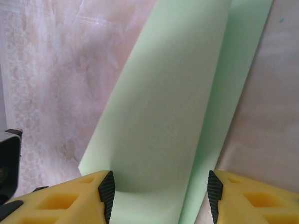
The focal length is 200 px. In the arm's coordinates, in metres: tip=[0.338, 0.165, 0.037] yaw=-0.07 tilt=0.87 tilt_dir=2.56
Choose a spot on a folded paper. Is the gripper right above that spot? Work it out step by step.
Folded paper: pixel (175, 108)
Going straight down, the gripper lands at: (173, 174)
Gap right in the image ≈ 0.004 m
Gap up in the image ≈ 0.033 m
Image right, in the arm's axes = (cos(yaw), sin(yaw)) = (cos(-0.07), sin(-0.07)) = (0.998, -0.070)
Image up, in the arm's axes = (-sin(yaw), cos(yaw)) = (0.070, 0.998)
Move = gap right × image right + gap up × image up = 0.004 × (0.998, -0.070) + 0.033 × (0.070, 0.998) = (0.006, 0.033) m
Target = tip + move = (0.338, 0.165) + (0.006, 0.033) = (0.344, 0.198) m
Length of the move = √(0.006² + 0.033²) = 0.034 m
Lined up (within 0.02 m)? 0.034 ≥ 0.02, so no
